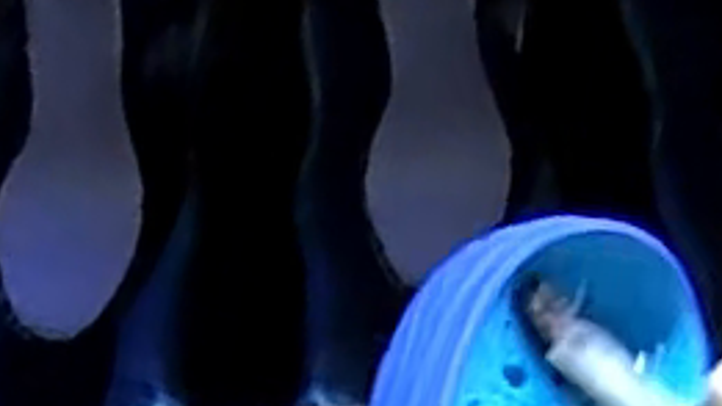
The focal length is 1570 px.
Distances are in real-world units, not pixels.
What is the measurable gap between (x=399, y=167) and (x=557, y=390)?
462 millimetres

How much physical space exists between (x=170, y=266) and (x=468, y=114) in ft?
0.588

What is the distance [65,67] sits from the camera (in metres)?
0.860

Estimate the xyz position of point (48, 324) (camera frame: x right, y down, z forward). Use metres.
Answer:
(-0.161, 0.063, 0.811)

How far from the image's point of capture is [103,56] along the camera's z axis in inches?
34.19

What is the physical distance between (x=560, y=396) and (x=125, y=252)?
1.589ft

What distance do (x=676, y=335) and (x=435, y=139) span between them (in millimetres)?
462

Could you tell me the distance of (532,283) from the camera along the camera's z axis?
37.8cm

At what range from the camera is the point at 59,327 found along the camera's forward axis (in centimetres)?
81.4

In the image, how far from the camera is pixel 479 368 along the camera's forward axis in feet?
1.211

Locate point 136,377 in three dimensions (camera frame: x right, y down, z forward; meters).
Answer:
(-0.113, 0.088, 0.791)

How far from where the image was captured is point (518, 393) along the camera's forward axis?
374mm

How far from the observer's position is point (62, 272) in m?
0.819

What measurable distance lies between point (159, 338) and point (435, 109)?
0.629ft

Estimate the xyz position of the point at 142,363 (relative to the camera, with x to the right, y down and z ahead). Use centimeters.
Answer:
(-11.1, 8.1, 79.6)

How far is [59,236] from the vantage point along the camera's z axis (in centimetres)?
82.4

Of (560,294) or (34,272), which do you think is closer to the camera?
(560,294)

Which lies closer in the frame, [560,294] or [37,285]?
[560,294]

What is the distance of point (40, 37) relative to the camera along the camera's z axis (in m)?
0.866

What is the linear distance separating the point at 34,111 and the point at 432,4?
22.4cm
